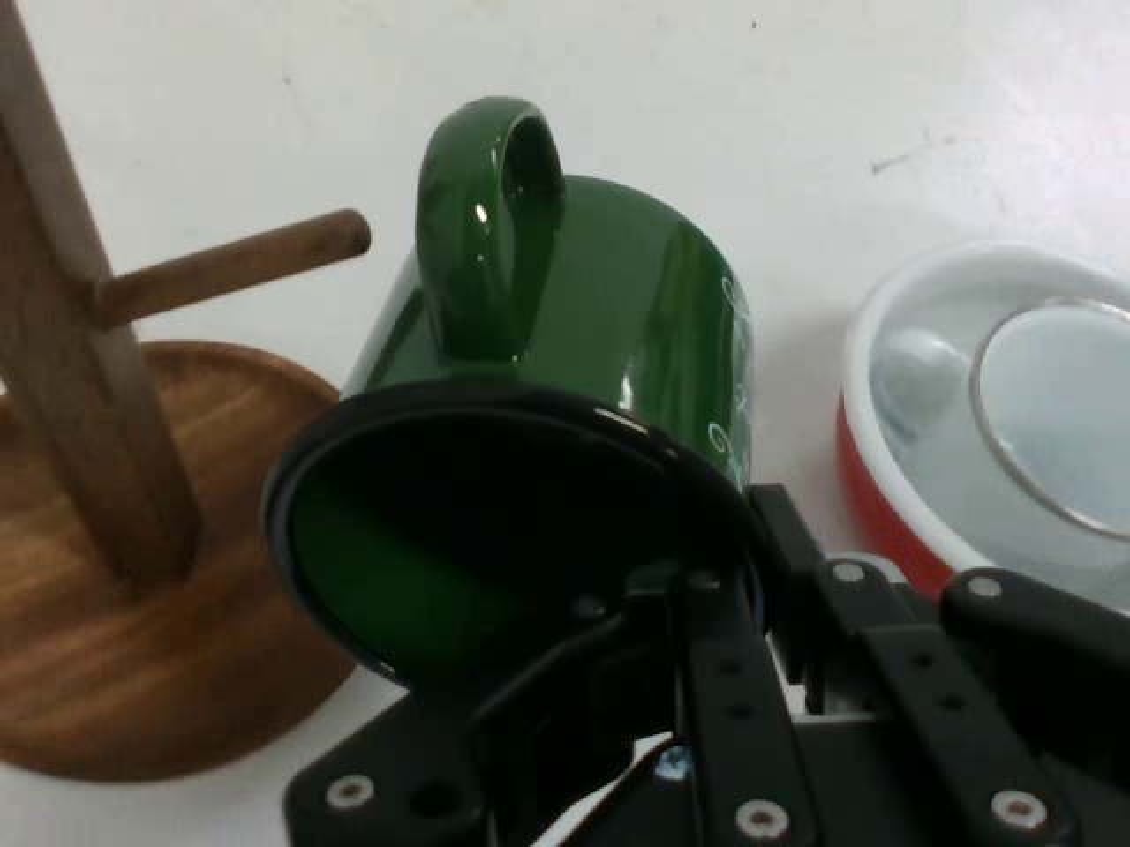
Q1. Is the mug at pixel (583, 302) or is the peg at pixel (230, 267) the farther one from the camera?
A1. My answer is the peg.

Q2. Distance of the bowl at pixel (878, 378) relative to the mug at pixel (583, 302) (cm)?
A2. Around 20 centimetres, point to point.

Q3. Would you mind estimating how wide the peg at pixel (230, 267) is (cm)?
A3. I'd put it at 1 centimetre.

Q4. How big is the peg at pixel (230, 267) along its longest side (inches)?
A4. About 3 inches, I think.

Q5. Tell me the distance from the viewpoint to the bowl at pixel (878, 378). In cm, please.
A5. It's about 35 centimetres away.

